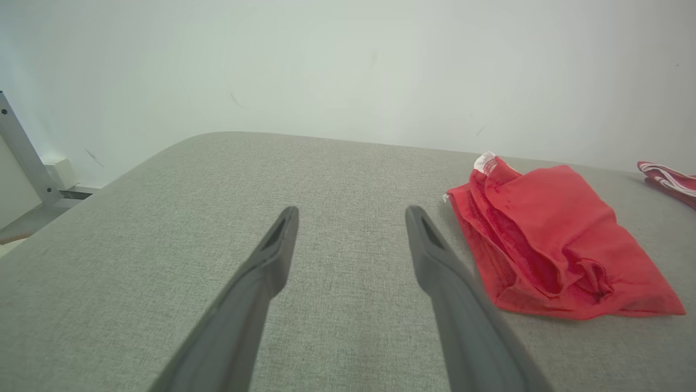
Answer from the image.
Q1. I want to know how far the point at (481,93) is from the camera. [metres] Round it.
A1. About 0.58 m

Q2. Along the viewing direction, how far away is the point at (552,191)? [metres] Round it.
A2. About 0.25 m

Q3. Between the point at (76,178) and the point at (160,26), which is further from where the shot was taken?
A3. The point at (76,178)

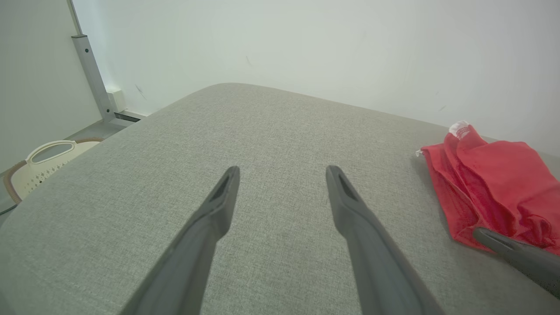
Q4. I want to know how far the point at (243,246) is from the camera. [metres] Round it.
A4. About 0.19 m

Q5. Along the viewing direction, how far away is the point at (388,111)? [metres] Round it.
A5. About 0.62 m

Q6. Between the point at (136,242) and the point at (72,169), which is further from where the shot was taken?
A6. The point at (72,169)

